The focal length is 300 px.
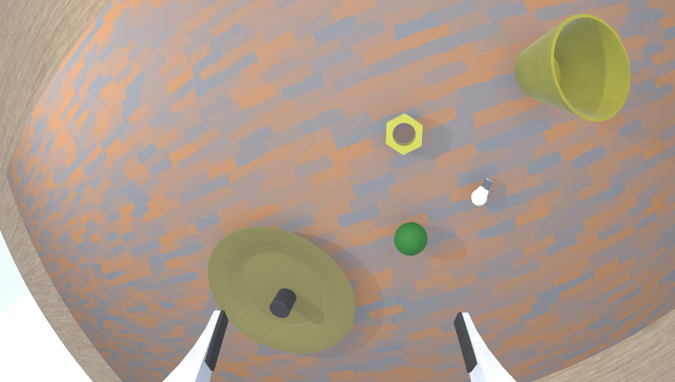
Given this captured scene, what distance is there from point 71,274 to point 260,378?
604 mm

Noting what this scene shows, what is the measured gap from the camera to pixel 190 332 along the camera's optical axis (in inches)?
20.54

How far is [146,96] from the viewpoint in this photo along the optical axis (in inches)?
14.95

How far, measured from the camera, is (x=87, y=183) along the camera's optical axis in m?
0.463

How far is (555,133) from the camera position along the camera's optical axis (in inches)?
11.56

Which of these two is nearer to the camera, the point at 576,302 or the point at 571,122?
the point at 571,122

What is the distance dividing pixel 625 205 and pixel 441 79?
1.069ft

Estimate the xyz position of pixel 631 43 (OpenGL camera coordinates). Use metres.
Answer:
(0.383, 0.192, -0.228)

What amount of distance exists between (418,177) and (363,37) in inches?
6.76

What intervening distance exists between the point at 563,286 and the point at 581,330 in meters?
0.127

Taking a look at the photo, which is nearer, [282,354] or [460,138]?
[460,138]

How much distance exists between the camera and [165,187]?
42.0 cm

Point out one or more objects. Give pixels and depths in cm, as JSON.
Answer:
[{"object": "bulb", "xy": [481, 192], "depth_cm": 31.8}, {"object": "nut", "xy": [407, 145], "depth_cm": 31.8}, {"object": "cylinder", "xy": [282, 303], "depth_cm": 39.3}, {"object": "ball", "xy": [410, 239], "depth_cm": 32.9}, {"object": "plate", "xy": [272, 269], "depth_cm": 41.9}, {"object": "cup", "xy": [578, 68], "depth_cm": 23.3}]

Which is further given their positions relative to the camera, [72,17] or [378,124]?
[72,17]

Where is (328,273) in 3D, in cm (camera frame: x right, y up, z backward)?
(-1.2, -10.9, -39.2)

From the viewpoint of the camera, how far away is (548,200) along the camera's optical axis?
31.9cm

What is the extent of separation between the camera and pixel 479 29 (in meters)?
0.278

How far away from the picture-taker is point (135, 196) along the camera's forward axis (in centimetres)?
44.1
